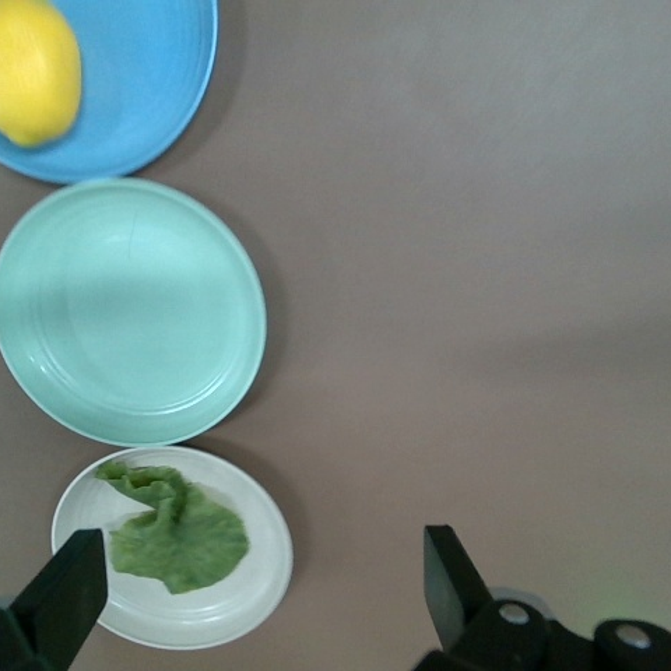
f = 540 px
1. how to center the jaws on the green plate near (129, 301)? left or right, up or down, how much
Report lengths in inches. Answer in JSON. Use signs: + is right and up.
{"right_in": -4.3, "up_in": 2.4}
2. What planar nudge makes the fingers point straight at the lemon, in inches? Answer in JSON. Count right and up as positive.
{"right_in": -5.5, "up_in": 7.7}
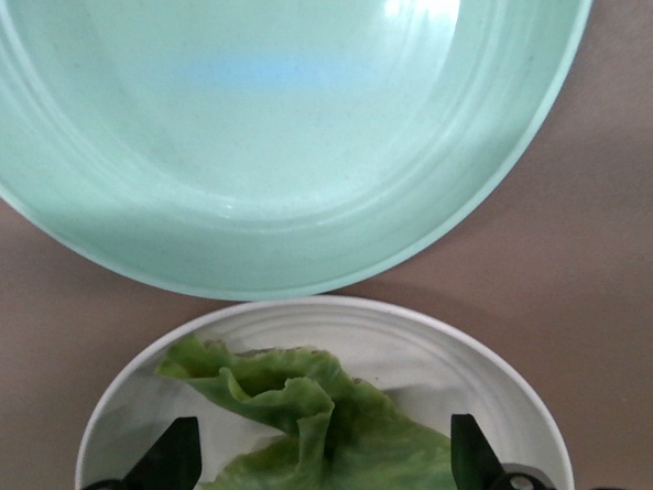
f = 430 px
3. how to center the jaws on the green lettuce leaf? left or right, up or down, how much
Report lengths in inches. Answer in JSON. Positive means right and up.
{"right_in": 0.4, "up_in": -0.7}
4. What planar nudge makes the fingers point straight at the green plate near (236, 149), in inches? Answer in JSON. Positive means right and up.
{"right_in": -1.1, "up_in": 4.0}
